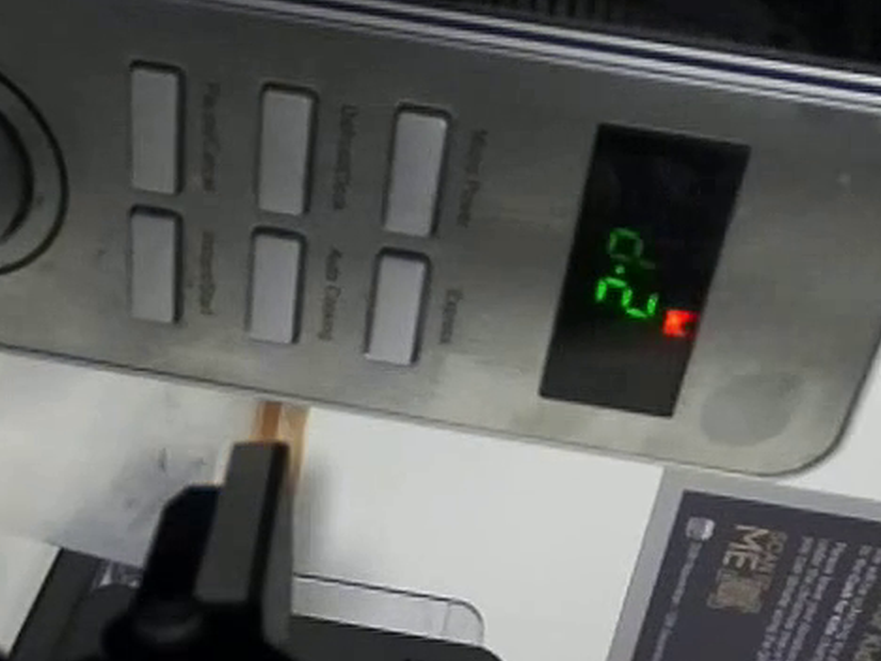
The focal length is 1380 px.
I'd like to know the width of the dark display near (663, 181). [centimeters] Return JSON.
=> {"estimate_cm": 2.4}
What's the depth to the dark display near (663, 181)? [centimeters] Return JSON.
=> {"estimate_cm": 22.1}
